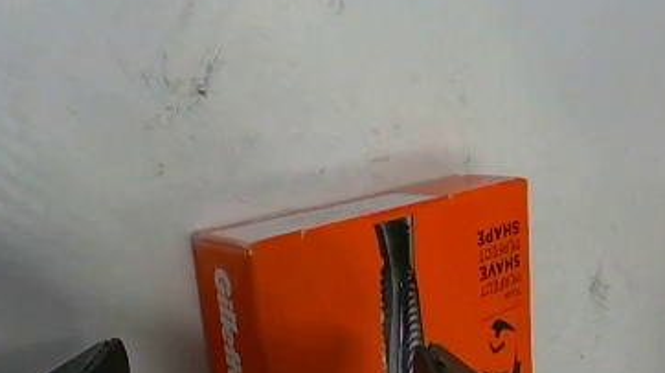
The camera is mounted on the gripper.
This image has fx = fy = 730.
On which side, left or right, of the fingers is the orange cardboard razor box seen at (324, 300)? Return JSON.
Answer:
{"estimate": "right"}
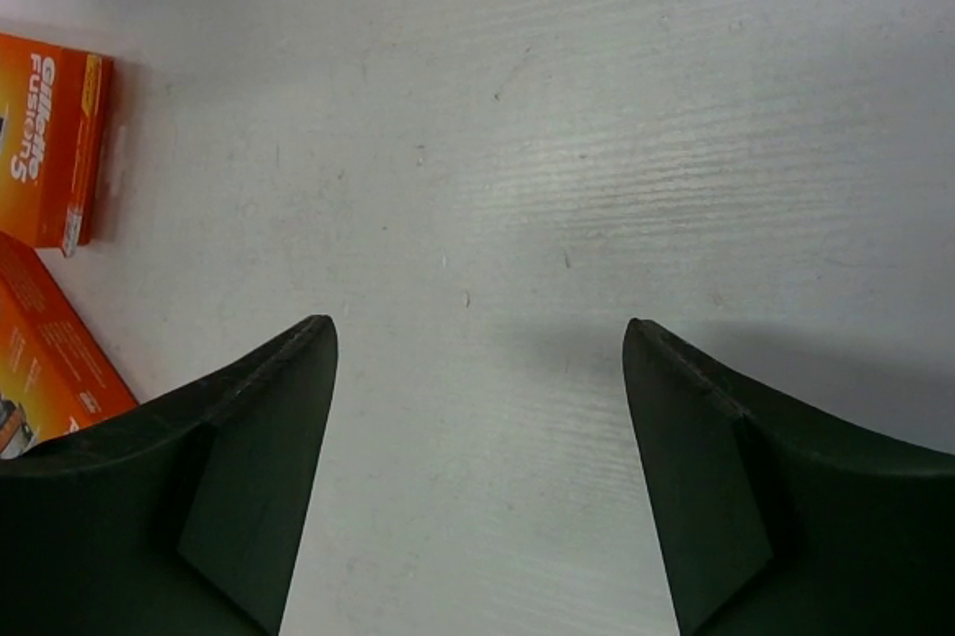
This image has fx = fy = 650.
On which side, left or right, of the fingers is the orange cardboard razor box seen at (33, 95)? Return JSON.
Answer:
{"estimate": "left"}
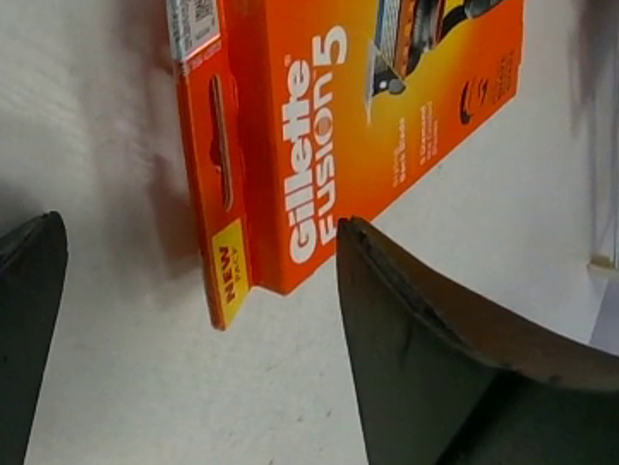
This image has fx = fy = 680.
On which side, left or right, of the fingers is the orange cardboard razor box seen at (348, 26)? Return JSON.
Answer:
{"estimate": "right"}
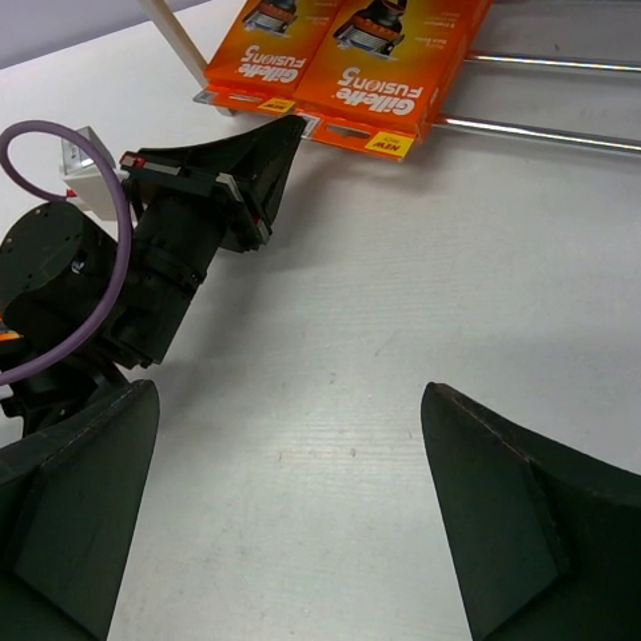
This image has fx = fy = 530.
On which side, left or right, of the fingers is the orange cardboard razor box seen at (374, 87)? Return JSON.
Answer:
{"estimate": "right"}
